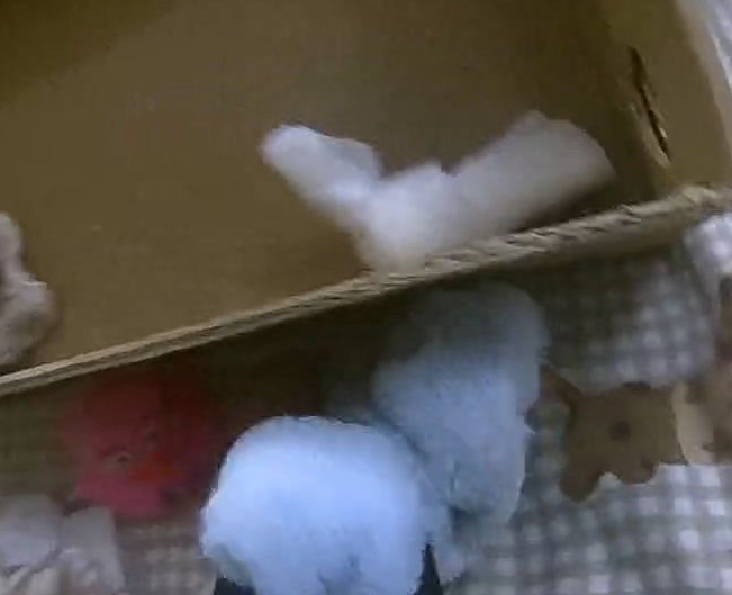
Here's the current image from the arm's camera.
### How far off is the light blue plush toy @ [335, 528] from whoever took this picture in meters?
approx. 0.100 m

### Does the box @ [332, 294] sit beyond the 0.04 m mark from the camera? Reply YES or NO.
YES

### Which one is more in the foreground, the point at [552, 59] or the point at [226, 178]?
the point at [552, 59]

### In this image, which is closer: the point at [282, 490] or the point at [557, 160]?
the point at [282, 490]

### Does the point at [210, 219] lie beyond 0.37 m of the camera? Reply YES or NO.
NO

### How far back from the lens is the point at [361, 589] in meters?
approx. 0.098 m

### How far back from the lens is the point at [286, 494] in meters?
approx. 0.103 m

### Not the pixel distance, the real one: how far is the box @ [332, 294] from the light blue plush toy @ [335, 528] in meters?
approx. 0.036 m

